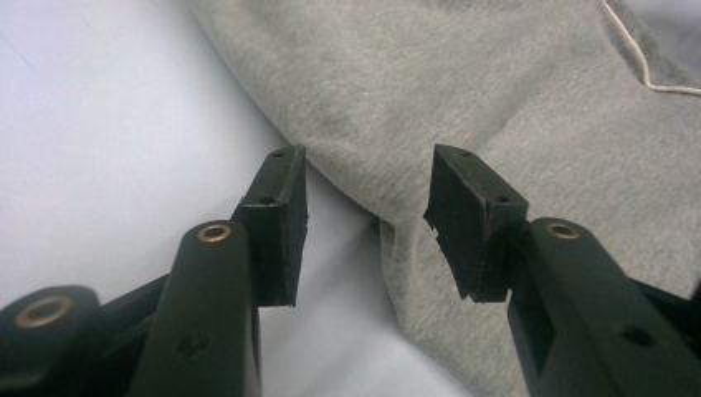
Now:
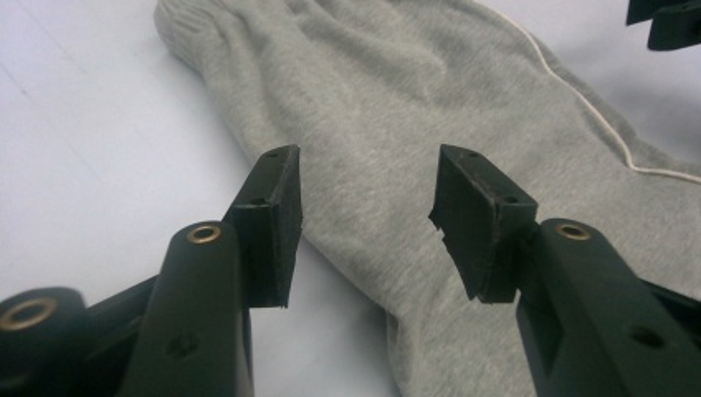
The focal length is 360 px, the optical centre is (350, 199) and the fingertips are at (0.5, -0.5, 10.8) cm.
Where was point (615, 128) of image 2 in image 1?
[637, 39]
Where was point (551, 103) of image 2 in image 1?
[571, 3]
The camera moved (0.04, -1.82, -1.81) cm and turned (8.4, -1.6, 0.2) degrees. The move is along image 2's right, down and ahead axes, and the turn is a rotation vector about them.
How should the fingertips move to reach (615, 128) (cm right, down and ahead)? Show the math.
Match in image 1: (637, 39)
Lens distortion: small
Without the rotation = (637, 39) rotated by (-8.4, 1.6, -0.2) degrees = (638, 95)
Parallax in y = 95 − 128 = -33 px
Pixels from centre = 95 − 199 = -104 px
Depth = (focal length × move down − pixels from centre × move ahead) ÷ parallax = (360 × (-1.82) − (-104) × (-1.81)) ÷ (-33) = (-655.2 − 188.24) ÷ (-33) = -843.44 ÷ (-33) = 25.6 cm
Right of the camera ≈ 19.1 cm
Down from the camera ≈ -5.1 cm
Offset = (right, down, depth) − fingertips = (19.1, -5.1, 25.6) − (0.5, -0.5, 10.8) = (18.6, -4.6, 14.8) cm
Between the fingers? no
